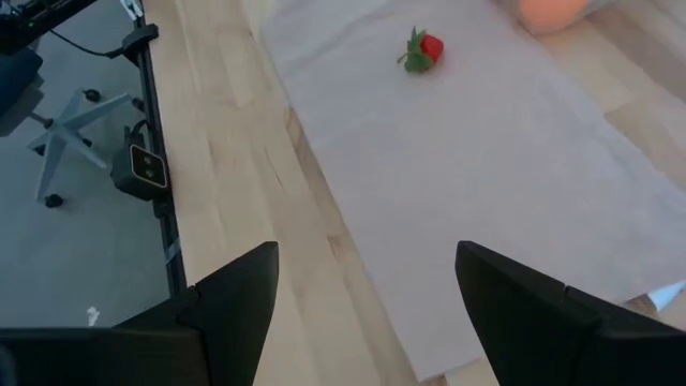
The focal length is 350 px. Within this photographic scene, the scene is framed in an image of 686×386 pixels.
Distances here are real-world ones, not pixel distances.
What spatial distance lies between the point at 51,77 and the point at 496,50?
268.5cm

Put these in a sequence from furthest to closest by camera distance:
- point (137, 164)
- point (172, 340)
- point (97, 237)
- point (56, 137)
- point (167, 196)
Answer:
point (56, 137), point (97, 237), point (167, 196), point (137, 164), point (172, 340)

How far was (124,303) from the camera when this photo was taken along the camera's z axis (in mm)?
1416

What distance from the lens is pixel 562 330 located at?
0.065 m

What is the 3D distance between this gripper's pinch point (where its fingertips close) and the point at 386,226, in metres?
0.199

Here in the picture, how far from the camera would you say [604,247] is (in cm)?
25.2

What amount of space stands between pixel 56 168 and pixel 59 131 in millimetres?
261

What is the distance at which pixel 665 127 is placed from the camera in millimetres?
267

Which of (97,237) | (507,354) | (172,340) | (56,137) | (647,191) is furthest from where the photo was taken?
(56,137)

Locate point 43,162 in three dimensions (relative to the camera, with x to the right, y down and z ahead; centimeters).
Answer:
(-149.5, -16.8, 173.5)

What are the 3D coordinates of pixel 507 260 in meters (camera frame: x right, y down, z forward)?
(0.044, 0.017, 0.091)

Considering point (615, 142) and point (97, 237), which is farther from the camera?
point (97, 237)

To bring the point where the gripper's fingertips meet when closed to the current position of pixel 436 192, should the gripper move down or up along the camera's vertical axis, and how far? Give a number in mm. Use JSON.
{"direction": "up", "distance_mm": 21}

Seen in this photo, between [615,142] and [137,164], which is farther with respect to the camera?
[137,164]

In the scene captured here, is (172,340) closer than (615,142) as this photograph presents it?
Yes

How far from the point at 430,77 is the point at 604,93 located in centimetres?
14.6

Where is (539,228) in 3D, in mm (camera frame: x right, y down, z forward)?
(155, 26, 268)

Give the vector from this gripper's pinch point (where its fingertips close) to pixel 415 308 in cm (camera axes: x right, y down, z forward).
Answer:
(4.9, 7.1, 16.7)

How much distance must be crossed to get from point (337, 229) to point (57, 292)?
71.44 inches

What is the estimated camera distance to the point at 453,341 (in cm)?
26.0

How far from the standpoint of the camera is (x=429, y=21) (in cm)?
36.5

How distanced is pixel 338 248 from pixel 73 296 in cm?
172.2

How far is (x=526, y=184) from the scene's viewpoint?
11.10 inches

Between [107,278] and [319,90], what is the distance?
1.556m

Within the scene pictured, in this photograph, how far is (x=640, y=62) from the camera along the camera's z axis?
28.9 cm

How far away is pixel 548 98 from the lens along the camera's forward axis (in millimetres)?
301

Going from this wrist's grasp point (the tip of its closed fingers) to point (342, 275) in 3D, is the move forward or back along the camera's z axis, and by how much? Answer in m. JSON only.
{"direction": "forward", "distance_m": 0.194}
